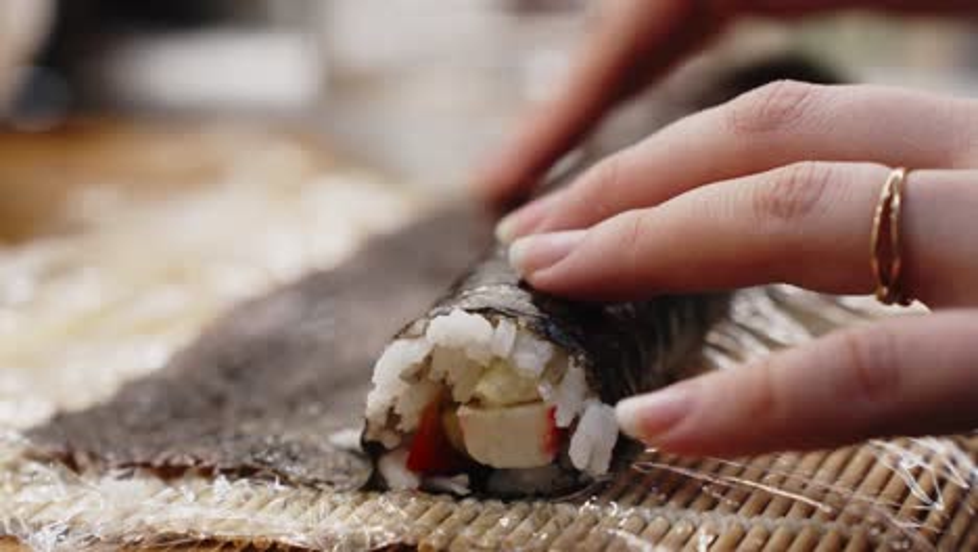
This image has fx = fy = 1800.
Determine the distance from the sushi roll at pixel (519, 385) to the gold ring at pixel (891, 243). Tell me briefly.
roughly 6.6 cm
In this picture, how far from the camera is pixel (295, 362)? Tell me briefly.
It's roughly 38.6 cm from the lens.
how far away is the gold ring from the camera in this shot
Tell me briefly.
Estimated at 27.6 cm.
How far from the camera would you say pixel (383, 423) is? Tell me briefly.
Around 30.6 cm.
What depth does the camera see pixel (527, 408) at? Tell me briefly.
Depth: 29.8 cm.
Camera-to-sushi roll range? Tell me briefly.
Its depth is about 29.9 cm.
